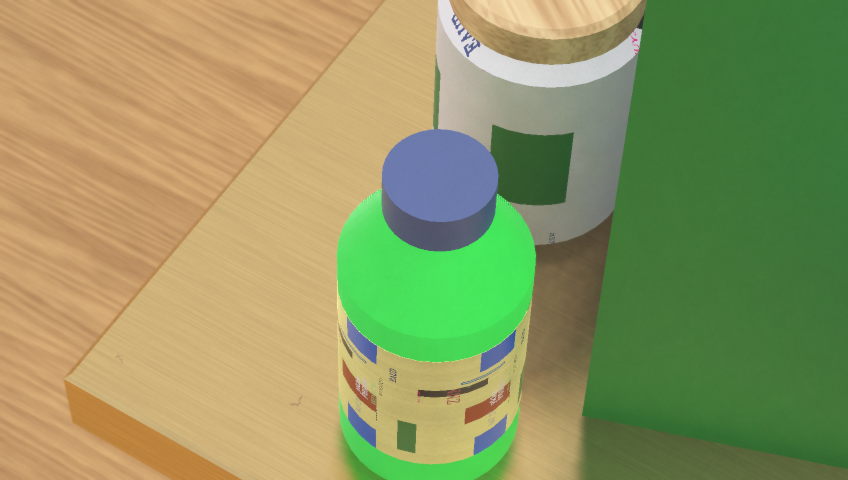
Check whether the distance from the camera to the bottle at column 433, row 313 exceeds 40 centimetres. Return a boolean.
True
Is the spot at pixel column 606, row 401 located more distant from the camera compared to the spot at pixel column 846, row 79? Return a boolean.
True
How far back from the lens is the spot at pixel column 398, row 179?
Around 56.8 centimetres.
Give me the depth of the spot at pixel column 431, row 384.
It's 60.2 centimetres away.
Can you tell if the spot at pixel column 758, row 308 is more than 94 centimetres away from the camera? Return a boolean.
False
